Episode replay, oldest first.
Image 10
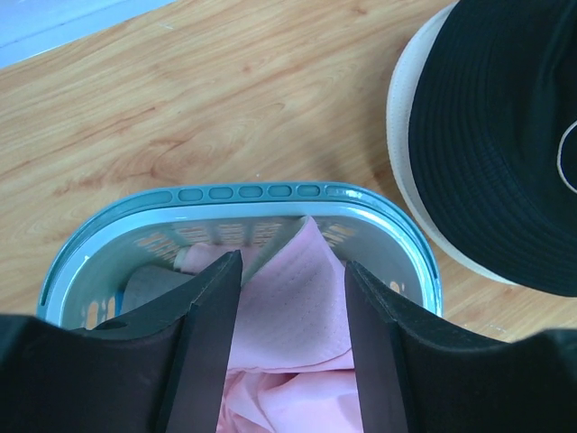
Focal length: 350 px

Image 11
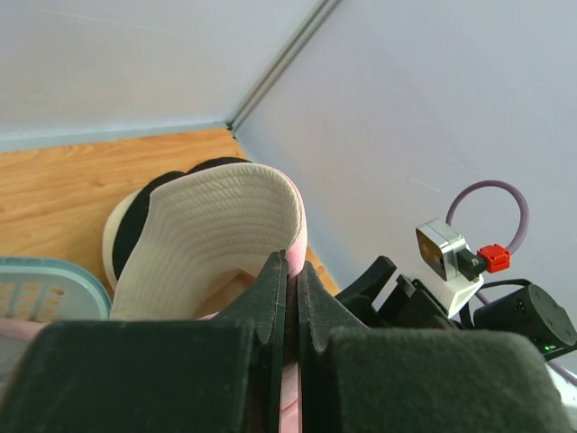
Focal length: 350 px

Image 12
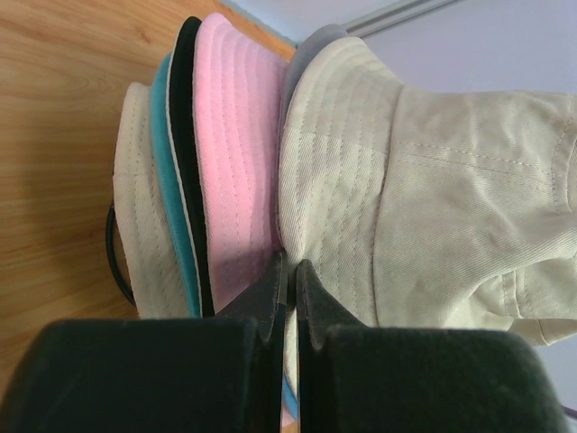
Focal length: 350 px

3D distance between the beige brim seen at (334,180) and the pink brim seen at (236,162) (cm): 4.2
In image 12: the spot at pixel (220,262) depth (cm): 13.1
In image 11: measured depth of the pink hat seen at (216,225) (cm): 19.2
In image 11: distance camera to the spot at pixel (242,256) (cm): 19.4
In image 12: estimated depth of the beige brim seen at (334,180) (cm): 15.3
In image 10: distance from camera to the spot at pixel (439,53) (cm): 26.3
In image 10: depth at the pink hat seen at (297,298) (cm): 16.7
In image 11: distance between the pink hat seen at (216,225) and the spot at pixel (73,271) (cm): 25.2
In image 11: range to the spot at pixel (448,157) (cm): 72.7
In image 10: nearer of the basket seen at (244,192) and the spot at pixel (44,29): basket seen at (244,192)
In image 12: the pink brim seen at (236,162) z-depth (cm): 14.0
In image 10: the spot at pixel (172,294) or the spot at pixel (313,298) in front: spot at pixel (172,294)
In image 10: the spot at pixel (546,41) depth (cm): 19.1
